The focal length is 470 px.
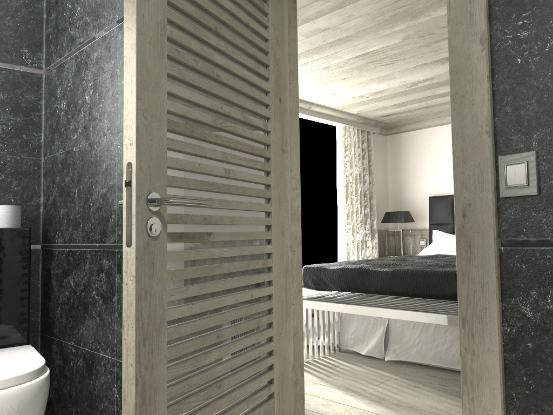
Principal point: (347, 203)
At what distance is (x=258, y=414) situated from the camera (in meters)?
2.10

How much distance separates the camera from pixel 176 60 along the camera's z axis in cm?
171

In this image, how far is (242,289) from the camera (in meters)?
2.06

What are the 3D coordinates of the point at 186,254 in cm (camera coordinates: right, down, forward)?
(-58, 18, 169)

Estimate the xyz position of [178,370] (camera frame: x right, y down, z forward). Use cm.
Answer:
(-58, 57, 163)

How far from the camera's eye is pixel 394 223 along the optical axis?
7.64 meters

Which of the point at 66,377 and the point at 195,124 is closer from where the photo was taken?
the point at 195,124

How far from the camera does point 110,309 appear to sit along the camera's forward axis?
233cm

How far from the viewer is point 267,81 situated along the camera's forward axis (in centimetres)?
233

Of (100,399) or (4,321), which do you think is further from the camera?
(4,321)

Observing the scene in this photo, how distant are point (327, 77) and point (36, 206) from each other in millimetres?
3067

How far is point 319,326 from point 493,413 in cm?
294

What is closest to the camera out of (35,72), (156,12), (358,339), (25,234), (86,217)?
(156,12)

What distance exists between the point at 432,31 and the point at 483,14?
263 centimetres

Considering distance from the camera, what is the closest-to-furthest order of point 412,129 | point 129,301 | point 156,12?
point 129,301 → point 156,12 → point 412,129

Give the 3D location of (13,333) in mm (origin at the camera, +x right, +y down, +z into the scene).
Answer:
(-1890, 730, 2668)

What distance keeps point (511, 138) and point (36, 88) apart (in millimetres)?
2996

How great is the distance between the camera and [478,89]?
153cm

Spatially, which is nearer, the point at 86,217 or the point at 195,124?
the point at 195,124

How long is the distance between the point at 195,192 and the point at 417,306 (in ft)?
7.07

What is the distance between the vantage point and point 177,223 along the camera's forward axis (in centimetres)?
168

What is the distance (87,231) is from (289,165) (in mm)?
1150

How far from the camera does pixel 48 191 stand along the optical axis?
294cm
